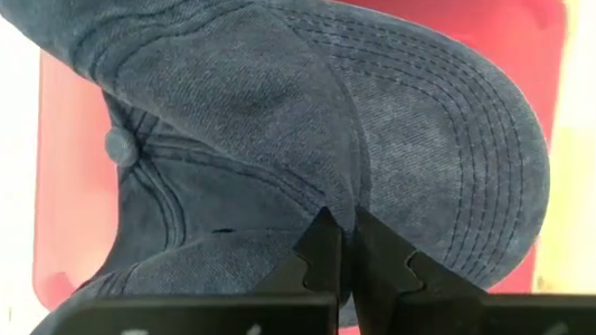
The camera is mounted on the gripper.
I need the actual distance from the surface at (433, 73) to the surface at (419, 17), not the on-screen one. Report lengths in cm. Answer in a sentence.
=> Measured in 3D, the distance from the surface at (433, 73) to the surface at (419, 17) is 9.7 centimeters.
From where the camera is, is the surface at (63, 200) the more distant one compared to the dark blue hat located at (320, 136)?
=> Yes
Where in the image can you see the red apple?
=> I can't tell, because I don't see any red apple.
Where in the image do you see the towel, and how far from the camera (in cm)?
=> I don't see any towel in this image.
